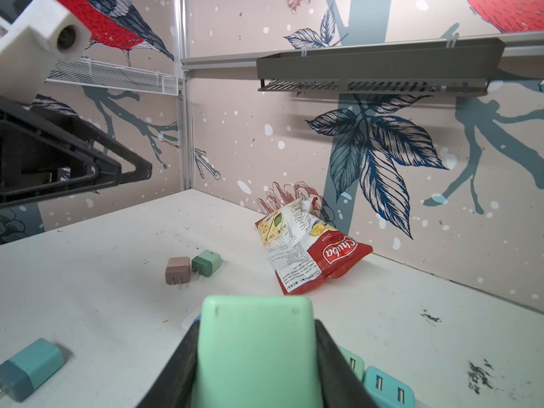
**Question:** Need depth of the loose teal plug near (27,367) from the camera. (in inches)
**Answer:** 9 in

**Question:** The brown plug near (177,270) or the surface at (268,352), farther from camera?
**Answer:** the brown plug near (177,270)

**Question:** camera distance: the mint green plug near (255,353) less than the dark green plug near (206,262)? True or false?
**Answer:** true

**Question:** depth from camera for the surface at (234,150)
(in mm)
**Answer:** 786 mm

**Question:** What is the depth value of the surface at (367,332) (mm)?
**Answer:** 367 mm

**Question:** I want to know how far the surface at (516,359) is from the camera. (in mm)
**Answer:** 356 mm

